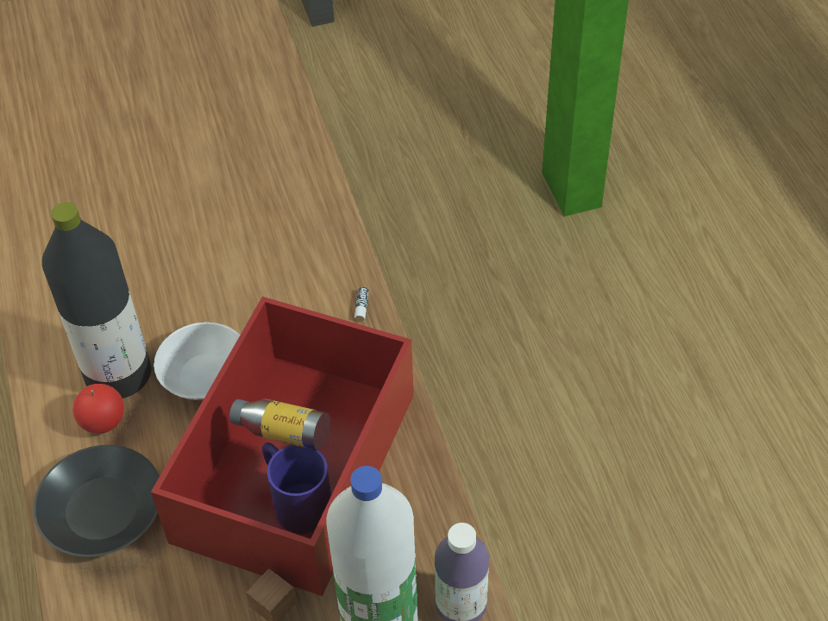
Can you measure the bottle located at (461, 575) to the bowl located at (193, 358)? 0.52 m
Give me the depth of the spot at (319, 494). 1.56 m
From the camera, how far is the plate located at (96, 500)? 1.64 m
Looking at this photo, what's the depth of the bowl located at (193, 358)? 1.77 m
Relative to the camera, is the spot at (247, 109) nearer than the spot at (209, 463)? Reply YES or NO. NO
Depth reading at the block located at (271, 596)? 1.52 m
